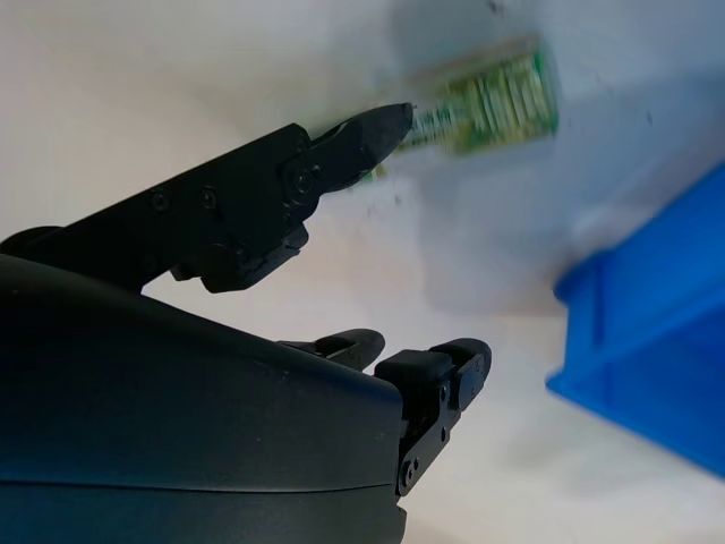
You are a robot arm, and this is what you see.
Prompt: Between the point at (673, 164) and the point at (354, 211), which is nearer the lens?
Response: The point at (673, 164), by the look of it.

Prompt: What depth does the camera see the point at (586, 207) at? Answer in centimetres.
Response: About 23.1 centimetres from the camera.

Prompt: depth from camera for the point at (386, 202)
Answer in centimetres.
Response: Somewhere near 26.0 centimetres.

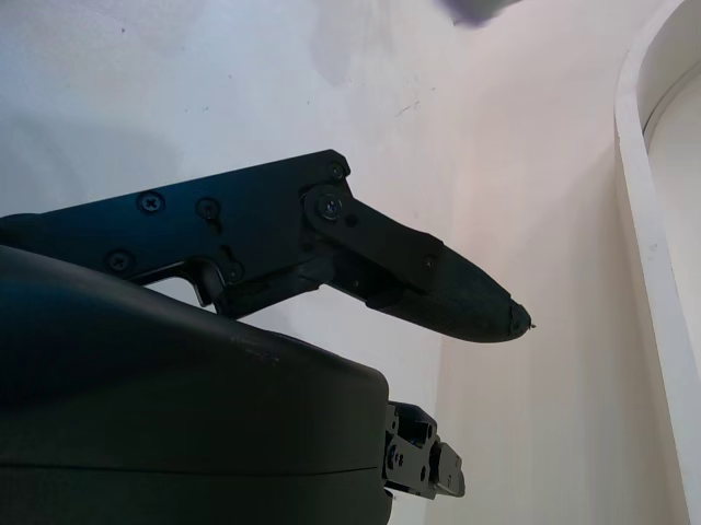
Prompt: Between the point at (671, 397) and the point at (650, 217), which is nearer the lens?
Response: The point at (671, 397), by the look of it.

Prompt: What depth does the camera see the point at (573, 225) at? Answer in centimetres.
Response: About 73.1 centimetres from the camera.

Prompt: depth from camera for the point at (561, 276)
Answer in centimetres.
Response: Somewhere near 70.2 centimetres.

